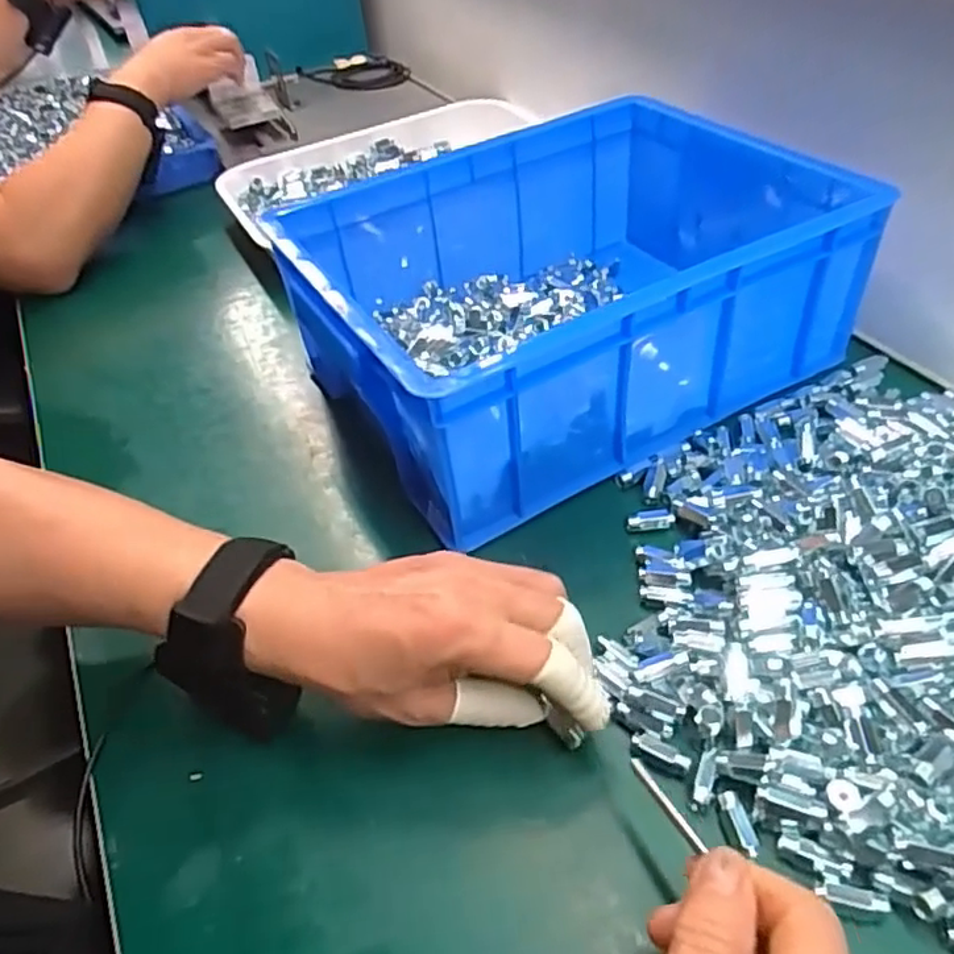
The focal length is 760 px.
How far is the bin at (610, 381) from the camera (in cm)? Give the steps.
Edges: (325, 394), (895, 193)
Physical size ≈ 42.9 cm
Size in the image = √((895 − 325)² + (394 − 193)²) = 604 px
Depth = focal length × physical size ÷ size in the image = 760 × 42.9 ÷ 604 = 54.0 cm
